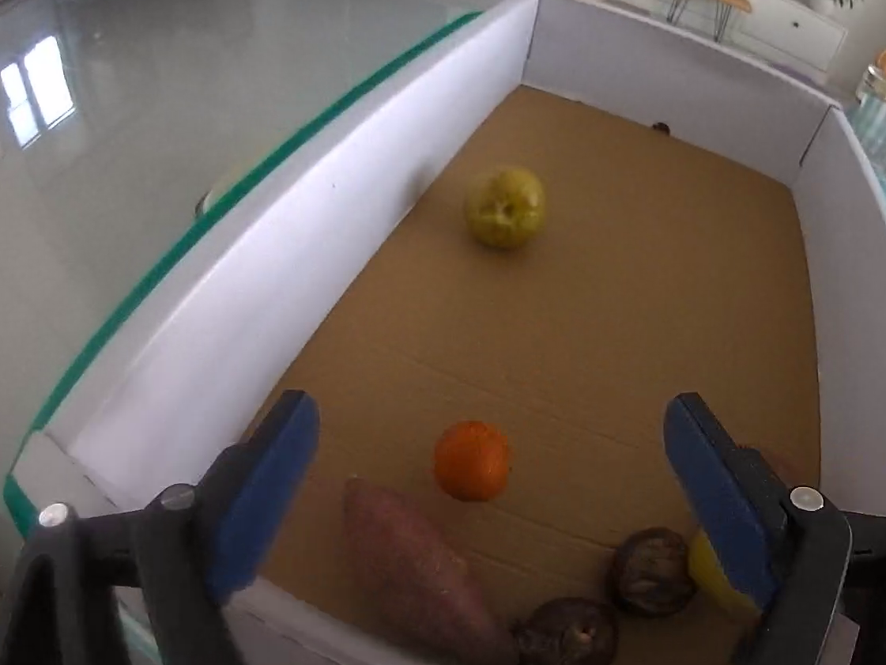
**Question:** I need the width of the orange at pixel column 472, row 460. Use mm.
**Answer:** 30

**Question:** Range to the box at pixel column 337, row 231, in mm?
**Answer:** 220

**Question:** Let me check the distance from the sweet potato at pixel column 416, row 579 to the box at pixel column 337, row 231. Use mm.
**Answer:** 153

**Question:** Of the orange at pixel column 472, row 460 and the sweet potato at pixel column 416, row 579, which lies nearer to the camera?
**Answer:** sweet potato

